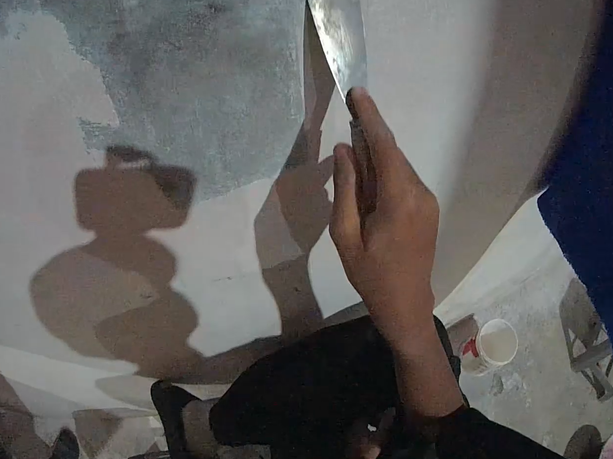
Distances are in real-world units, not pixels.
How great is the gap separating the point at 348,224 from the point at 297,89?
10.7 centimetres

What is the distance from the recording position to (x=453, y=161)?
33.8 centimetres

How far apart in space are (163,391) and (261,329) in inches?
11.53

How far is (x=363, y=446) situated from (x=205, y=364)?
1.086 ft

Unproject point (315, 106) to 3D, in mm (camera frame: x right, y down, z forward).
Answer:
(8, -97, 225)

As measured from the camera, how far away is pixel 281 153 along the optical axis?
24.6 centimetres

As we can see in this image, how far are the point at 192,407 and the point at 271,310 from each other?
0.839 ft

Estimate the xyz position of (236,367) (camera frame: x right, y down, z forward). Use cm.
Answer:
(-13.7, 27.7, 54.9)

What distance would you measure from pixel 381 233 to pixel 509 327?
1072 mm

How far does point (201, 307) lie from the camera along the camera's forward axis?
382 mm

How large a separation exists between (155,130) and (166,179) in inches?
1.81

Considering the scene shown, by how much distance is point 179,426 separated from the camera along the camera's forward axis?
0.444 m

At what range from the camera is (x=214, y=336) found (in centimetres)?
46.0

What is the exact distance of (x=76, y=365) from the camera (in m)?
0.413

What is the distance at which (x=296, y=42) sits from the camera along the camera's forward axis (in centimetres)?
17.9

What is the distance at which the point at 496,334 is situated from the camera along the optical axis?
3.029ft

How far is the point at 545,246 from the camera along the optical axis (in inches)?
41.22

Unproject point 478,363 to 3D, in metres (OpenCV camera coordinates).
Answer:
(0.640, 0.502, 0.915)
